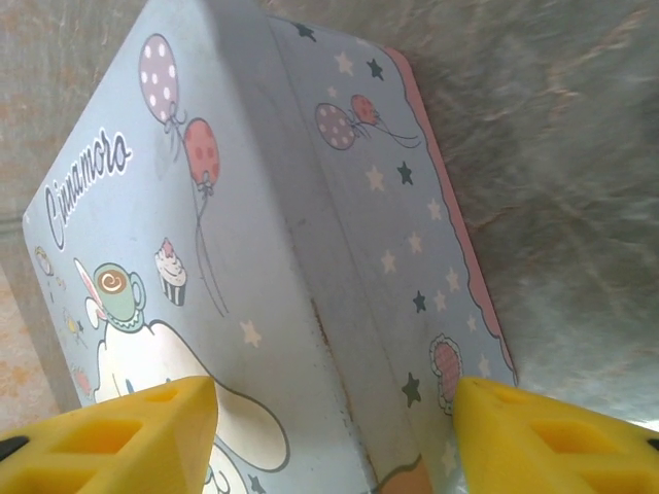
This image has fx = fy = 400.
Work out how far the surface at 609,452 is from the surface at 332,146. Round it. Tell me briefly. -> Roughly 3 inches in a straight line.
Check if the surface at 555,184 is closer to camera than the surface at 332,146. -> No
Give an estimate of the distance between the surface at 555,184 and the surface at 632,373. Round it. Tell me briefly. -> Somewhere around 2 inches.
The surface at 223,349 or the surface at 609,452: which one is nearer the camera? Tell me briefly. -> The surface at 609,452, it seems.
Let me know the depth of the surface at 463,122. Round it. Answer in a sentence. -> It's 5 inches away.
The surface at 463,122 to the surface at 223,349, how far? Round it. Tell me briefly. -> approx 4 inches
